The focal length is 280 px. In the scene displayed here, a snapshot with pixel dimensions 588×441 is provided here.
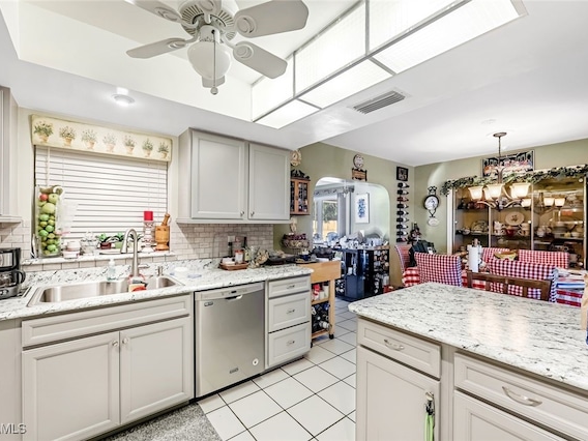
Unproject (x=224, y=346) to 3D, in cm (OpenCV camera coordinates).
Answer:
(-57, 101, 221)

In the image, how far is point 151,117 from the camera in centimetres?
228

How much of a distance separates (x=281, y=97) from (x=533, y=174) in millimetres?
4246

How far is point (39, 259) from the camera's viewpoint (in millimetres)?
2065

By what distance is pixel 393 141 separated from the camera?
4.11 metres

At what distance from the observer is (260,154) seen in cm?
297

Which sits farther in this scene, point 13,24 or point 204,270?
point 204,270

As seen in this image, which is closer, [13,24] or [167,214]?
[13,24]

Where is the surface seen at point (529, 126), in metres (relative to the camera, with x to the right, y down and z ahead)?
(2.91, -1.16, 3.52)

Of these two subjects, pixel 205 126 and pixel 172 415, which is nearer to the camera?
pixel 172 415

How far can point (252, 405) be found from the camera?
2.13 m

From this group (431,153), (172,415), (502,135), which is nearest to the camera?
(172,415)

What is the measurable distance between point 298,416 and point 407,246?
3491 mm

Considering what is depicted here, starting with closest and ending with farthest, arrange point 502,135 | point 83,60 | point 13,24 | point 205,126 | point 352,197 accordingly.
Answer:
point 13,24 → point 83,60 → point 205,126 → point 502,135 → point 352,197

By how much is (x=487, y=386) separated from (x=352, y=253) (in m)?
3.91

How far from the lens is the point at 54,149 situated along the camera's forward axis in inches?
87.3

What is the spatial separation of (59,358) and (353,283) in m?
4.18

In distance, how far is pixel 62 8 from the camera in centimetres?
156

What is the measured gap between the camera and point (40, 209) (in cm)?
212

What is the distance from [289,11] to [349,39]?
27.0 inches

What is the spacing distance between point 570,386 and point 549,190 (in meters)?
4.71

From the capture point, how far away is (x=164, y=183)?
2.76 meters

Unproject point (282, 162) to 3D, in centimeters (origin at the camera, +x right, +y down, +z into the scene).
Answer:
(-14, -67, 317)
